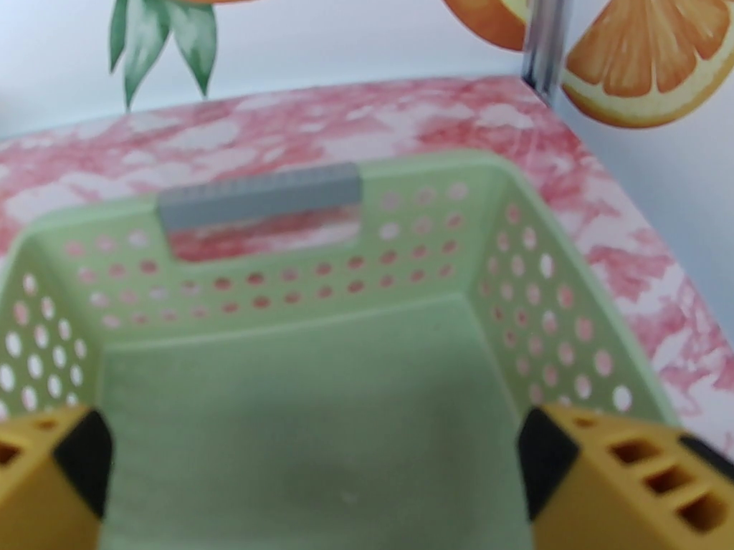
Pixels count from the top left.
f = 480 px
| measured fingertip distance to the green basket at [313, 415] | 11 cm |
